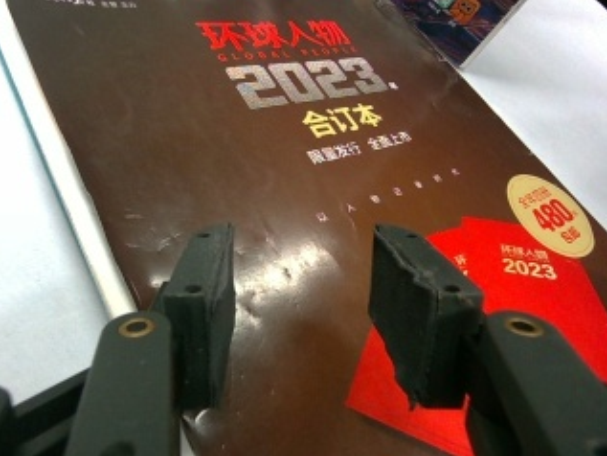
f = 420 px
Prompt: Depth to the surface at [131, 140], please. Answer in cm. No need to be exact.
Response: around 13 centimetres

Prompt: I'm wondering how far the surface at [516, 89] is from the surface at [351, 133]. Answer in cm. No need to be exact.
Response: around 15 centimetres

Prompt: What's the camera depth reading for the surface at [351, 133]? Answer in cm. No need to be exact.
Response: around 17 centimetres

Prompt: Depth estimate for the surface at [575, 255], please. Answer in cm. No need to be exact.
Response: around 18 centimetres

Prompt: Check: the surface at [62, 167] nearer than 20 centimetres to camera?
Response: yep

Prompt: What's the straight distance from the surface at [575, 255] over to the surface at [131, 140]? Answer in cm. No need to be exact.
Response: around 18 centimetres

